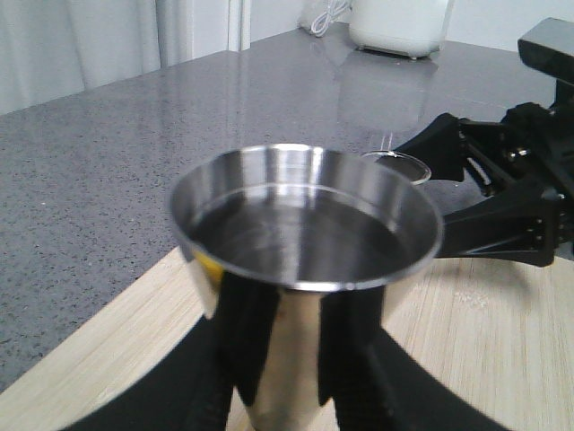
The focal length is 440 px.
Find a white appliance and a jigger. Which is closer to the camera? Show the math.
White appliance: at (404, 27), depth ~ 91.7 cm
Jigger: at (298, 233), depth ~ 9.7 cm
Comparison: 9.7 < 91.7
Answer: jigger
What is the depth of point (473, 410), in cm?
6.8
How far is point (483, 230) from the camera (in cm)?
25.8
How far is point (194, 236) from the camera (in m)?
0.083
